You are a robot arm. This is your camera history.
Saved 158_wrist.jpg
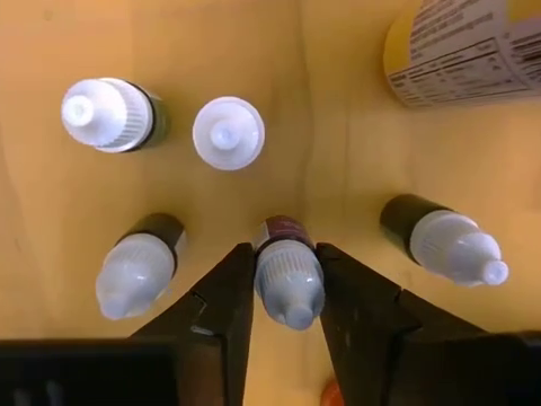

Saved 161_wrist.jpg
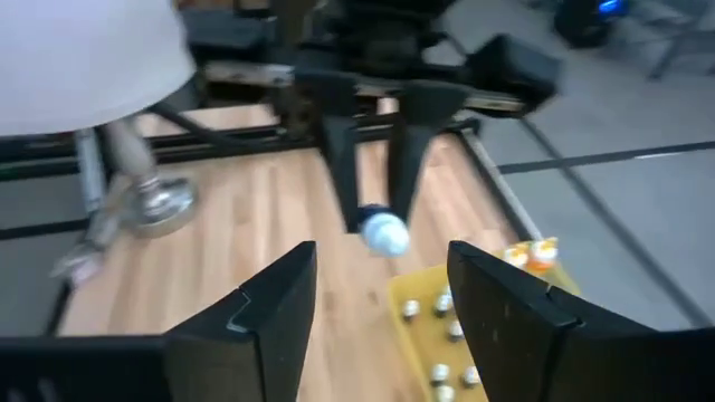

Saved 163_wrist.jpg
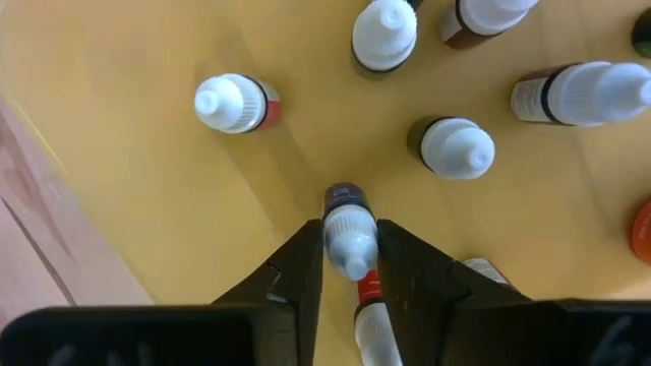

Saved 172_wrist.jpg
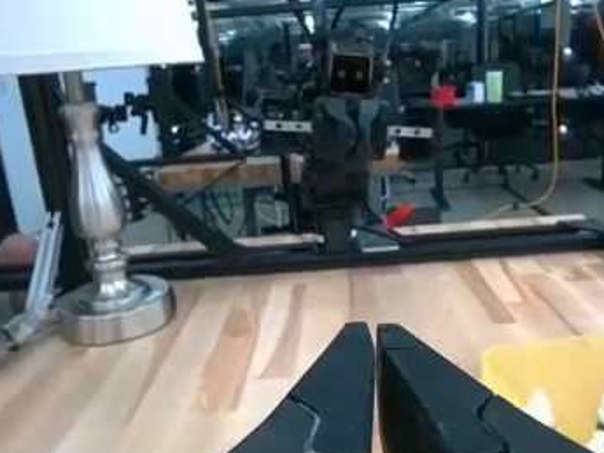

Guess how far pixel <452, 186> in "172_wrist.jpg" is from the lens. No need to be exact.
The depth is 523 centimeters.
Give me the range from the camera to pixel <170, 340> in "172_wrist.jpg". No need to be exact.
I'd say 60 centimeters.
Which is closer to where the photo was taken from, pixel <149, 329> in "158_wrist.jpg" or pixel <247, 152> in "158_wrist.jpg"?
Pixel <149, 329> in "158_wrist.jpg", I think.
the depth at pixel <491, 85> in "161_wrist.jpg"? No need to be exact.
Pixel <491, 85> in "161_wrist.jpg" sits about 19 centimeters away.
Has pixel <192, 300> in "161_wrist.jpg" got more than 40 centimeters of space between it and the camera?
yes
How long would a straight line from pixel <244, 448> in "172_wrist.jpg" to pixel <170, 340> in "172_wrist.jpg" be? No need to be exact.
It's about 56 centimeters.
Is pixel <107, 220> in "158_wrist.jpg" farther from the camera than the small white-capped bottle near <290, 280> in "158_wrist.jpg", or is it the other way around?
Pixel <107, 220> in "158_wrist.jpg" is the farther one.
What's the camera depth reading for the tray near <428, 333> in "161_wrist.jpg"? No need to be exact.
52 centimeters or so.
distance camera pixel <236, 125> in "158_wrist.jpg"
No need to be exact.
The depth is 8 centimeters.
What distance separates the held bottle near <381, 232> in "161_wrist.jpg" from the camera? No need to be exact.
15 centimeters from the camera.
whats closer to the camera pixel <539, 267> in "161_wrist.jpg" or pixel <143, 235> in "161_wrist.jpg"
Pixel <539, 267> in "161_wrist.jpg", it seems.
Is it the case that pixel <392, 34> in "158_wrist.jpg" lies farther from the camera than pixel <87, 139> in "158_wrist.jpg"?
yes
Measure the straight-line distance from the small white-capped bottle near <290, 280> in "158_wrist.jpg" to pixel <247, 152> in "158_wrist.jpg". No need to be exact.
Roughly 3 centimeters.
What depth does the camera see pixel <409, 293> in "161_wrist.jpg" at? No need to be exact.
About 53 centimeters.
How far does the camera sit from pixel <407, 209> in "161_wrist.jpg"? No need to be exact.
That's 18 centimeters.
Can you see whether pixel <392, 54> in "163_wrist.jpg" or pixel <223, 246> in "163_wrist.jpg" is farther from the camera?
Pixel <223, 246> in "163_wrist.jpg" is deeper.
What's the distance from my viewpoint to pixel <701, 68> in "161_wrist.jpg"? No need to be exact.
Looks like 299 centimeters.
